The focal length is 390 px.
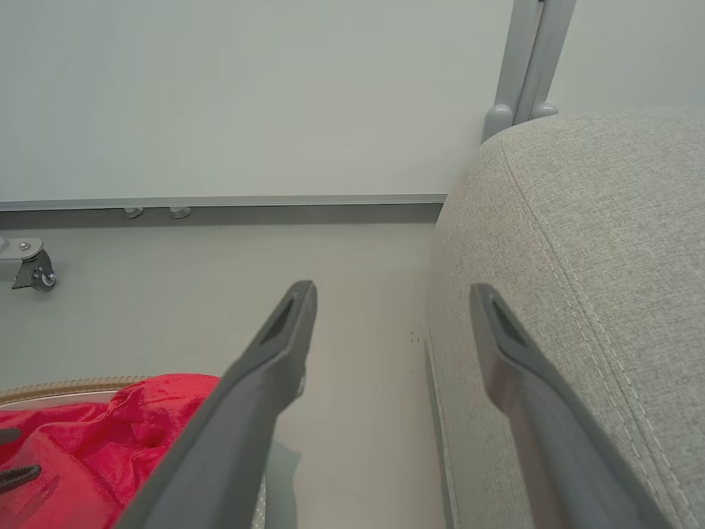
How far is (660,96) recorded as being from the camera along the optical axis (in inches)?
20.96

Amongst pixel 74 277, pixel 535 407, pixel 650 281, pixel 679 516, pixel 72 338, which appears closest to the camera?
pixel 535 407

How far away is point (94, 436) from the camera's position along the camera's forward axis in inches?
13.55

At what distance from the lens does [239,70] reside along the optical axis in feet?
1.756

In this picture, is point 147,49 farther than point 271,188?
No

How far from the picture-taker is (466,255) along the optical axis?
0.281 meters

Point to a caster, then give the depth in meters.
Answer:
[31,271], 0.622 meters

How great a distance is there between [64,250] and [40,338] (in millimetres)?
200

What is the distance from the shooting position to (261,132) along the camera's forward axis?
599 mm

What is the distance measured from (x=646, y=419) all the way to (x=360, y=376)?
0.395 meters

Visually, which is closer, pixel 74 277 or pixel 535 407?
pixel 535 407

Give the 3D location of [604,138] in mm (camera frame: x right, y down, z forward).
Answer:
(177, -89, 259)

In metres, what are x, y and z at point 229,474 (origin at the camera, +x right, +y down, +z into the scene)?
(-0.019, 0.033, 0.062)

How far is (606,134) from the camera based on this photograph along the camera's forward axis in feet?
0.855

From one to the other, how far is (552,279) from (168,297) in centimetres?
58.6

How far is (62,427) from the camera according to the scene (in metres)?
0.333

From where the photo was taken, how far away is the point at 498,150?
0.306 meters

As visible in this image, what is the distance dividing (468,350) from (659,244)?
125 millimetres
